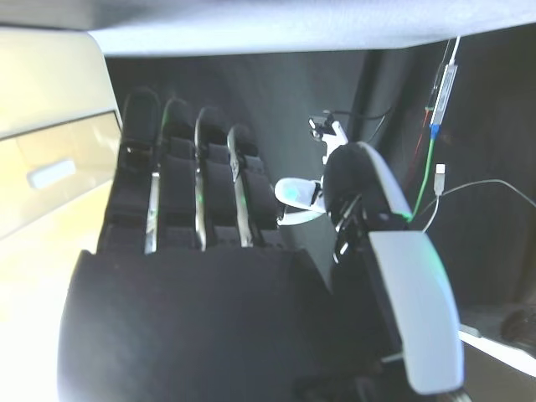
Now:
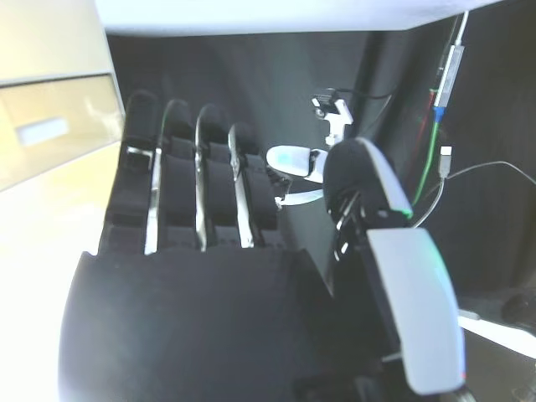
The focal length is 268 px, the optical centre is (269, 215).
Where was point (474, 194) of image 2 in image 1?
[470, 211]
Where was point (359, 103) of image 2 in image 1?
[356, 124]
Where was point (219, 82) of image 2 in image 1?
[221, 99]
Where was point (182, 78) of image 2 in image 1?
[185, 95]
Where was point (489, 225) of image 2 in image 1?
[486, 242]
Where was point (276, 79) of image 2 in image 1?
[276, 98]
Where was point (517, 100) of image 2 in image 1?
[512, 120]
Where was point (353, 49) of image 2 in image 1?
[351, 69]
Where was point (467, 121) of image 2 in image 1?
[463, 140]
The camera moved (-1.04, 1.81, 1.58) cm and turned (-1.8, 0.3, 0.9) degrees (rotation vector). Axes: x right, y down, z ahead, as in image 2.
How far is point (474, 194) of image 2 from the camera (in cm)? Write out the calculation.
Match in image 1: (470, 211)
Lens distortion: too large to triangulate
Depth ≈ 90.3 cm
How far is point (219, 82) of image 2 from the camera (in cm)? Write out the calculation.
Match in image 1: (221, 99)
Lens distortion: small
Without the rotation = (221, 99) rotated by (1.8, -0.3, -0.9) degrees = (217, 90)
Parallax in y = 90 - 82 = 8 px, too small to triangulate
Depth ≈ 82.6 cm
